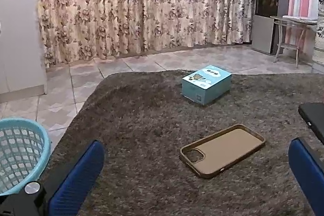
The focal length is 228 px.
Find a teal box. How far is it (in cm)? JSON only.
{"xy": [207, 85], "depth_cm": 51.0}
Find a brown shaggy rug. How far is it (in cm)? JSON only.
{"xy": [158, 211], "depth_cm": 25.1}
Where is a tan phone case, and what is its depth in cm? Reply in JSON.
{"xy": [222, 149], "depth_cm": 37.4}
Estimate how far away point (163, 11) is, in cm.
256.6
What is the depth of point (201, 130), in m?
0.425
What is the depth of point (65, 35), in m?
2.051
